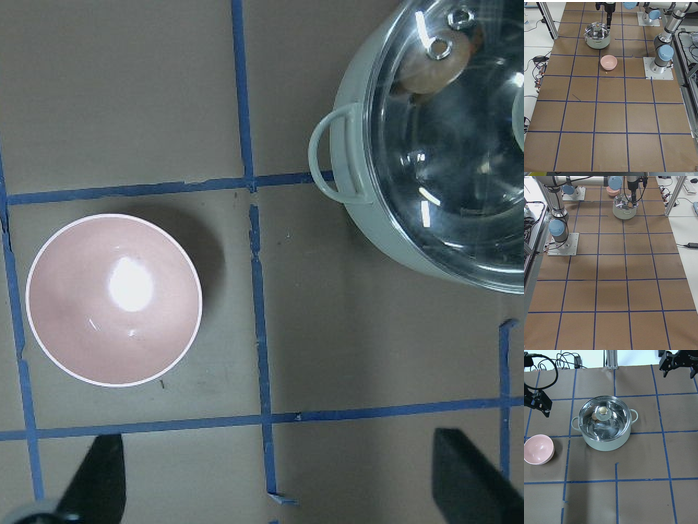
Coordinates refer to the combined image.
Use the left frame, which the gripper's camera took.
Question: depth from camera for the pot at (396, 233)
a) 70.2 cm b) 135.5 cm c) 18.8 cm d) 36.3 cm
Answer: d

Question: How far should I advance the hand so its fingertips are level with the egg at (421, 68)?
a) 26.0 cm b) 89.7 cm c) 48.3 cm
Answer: a

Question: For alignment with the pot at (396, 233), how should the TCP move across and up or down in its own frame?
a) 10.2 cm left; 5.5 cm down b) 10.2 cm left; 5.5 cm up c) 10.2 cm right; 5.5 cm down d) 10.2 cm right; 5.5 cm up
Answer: d

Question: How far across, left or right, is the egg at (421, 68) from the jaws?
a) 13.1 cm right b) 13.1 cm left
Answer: a

